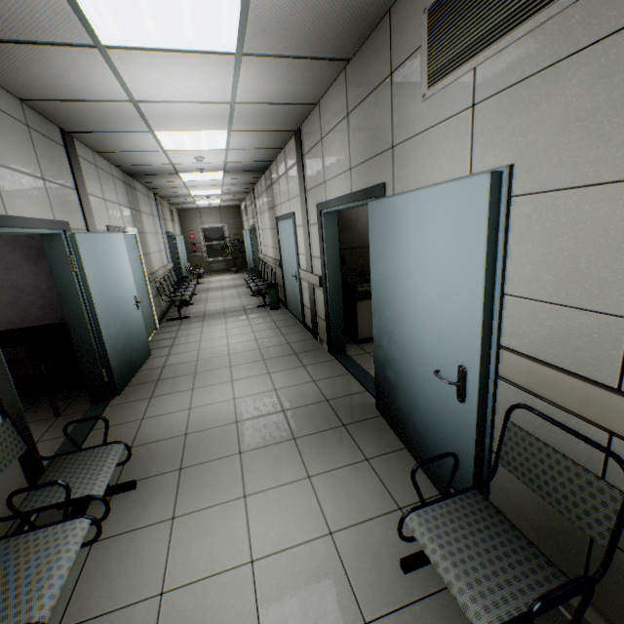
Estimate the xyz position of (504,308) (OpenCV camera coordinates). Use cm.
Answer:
(103, -2, 166)

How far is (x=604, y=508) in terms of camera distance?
1210mm

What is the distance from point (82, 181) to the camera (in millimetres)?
4082

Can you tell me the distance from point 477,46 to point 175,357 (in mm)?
5232

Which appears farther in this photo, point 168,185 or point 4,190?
point 168,185

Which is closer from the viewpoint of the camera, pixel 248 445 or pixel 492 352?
pixel 492 352

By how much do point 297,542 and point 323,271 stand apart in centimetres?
322

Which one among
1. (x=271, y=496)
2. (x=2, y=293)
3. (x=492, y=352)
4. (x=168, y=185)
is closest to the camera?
(x=492, y=352)

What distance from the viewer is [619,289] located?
1.16 metres

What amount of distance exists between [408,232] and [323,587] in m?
2.16

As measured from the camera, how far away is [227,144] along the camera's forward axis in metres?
5.09

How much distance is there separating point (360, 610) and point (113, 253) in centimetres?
476

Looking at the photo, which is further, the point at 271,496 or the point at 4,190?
the point at 4,190

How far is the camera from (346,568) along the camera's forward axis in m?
1.78

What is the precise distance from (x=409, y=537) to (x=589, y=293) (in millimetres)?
1435

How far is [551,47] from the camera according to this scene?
4.12 feet

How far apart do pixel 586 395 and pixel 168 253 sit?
10656 millimetres

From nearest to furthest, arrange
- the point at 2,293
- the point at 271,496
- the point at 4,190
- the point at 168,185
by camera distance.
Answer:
the point at 271,496
the point at 4,190
the point at 2,293
the point at 168,185

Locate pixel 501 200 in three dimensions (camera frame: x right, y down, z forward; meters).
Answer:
(0.84, -0.50, 1.39)

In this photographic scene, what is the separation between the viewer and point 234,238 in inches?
634

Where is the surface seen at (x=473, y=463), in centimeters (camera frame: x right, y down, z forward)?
(90, 85, 175)

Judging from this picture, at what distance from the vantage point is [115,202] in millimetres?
5477

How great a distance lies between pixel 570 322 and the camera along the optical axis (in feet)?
4.42
